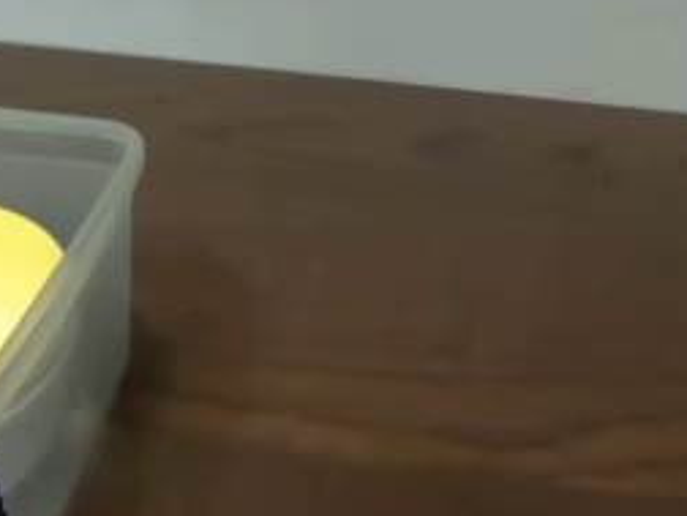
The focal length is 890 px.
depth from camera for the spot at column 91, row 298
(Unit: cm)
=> 29.0 cm.
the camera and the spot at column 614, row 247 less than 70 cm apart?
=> Yes.
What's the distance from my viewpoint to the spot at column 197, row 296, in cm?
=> 40.5 cm.
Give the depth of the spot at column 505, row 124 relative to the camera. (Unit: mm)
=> 560 mm.
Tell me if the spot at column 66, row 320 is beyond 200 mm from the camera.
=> Yes.
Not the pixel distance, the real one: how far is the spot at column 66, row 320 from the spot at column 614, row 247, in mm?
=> 298 mm.
